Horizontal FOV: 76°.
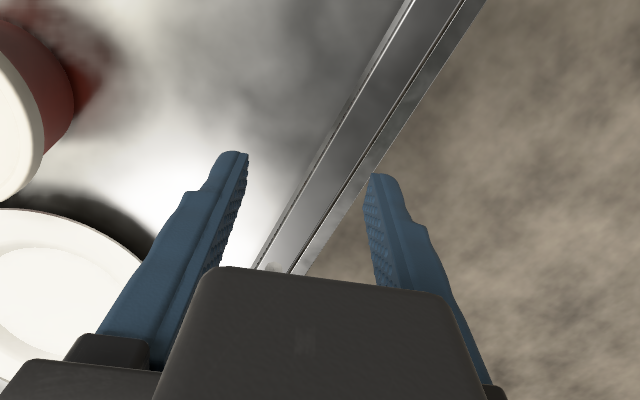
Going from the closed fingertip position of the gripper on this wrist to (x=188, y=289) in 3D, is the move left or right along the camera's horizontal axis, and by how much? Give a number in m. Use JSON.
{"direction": "left", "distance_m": 0.024}

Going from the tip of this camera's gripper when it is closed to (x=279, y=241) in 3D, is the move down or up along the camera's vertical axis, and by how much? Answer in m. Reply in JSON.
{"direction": "down", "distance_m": 0.033}

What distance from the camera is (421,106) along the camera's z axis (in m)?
1.138

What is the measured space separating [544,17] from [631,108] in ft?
1.239

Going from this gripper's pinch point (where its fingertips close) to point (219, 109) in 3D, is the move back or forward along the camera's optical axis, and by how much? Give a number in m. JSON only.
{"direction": "forward", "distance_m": 0.061}

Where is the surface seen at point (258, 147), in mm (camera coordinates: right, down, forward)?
(-36, -31, 240)

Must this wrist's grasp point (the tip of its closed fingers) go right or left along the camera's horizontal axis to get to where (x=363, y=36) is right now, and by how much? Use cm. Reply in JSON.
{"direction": "right", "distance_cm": 2.7}

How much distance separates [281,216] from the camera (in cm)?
25.6

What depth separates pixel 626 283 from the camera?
4.685 feet

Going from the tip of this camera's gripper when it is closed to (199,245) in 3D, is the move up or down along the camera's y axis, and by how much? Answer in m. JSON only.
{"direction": "down", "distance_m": 0.019}

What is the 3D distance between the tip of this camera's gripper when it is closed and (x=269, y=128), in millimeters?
77

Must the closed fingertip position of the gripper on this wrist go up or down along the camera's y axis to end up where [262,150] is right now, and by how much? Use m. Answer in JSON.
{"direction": "up", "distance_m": 0.021}

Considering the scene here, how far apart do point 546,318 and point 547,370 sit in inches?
11.28

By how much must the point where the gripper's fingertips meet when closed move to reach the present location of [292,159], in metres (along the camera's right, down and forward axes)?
(-0.011, -0.016, 0.075)

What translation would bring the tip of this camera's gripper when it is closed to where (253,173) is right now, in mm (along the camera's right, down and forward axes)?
(-35, -8, 79)

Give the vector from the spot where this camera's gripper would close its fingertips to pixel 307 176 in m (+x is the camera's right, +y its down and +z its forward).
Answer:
(-0.002, -0.006, 0.066)

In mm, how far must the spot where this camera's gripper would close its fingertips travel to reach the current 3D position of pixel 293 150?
76

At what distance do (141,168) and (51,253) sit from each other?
0.297 feet

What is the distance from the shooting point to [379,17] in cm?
20.7

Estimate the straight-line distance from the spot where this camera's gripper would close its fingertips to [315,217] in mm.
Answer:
78
